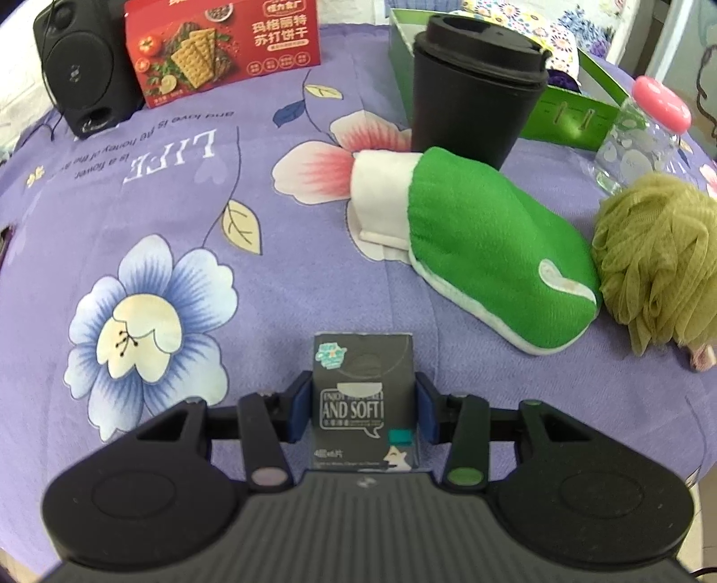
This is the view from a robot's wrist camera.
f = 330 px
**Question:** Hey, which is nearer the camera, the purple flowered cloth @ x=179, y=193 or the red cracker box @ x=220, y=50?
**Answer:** The purple flowered cloth.

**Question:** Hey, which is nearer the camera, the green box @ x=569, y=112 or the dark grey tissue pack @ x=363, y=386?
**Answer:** The dark grey tissue pack.

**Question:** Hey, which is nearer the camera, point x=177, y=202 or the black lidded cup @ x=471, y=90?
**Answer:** The black lidded cup @ x=471, y=90.

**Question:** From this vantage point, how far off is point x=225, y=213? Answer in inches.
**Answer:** It's about 8.4 inches away.

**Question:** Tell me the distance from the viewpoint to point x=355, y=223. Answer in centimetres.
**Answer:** Roughly 20.9 centimetres.

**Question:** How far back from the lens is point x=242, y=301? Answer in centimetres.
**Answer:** I'd estimate 18.0 centimetres.

